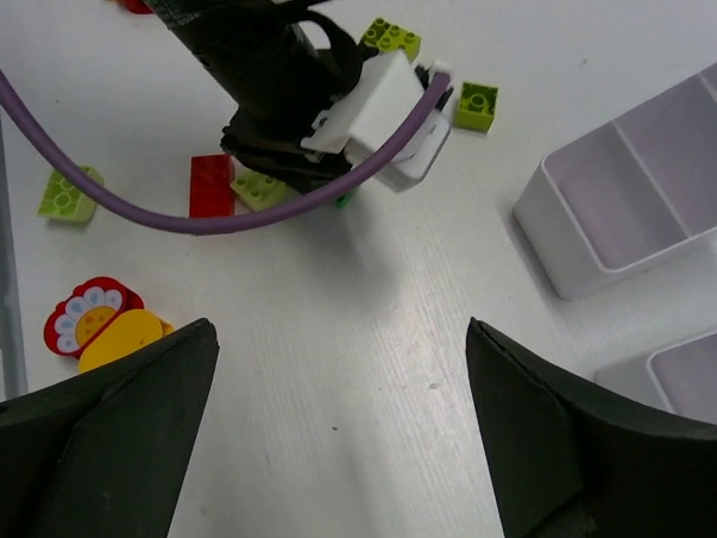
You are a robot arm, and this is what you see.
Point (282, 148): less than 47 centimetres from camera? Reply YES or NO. YES
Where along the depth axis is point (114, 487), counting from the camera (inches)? Around 3.5 inches.
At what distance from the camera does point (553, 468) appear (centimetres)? Roughly 8.4 centimetres from the viewpoint.
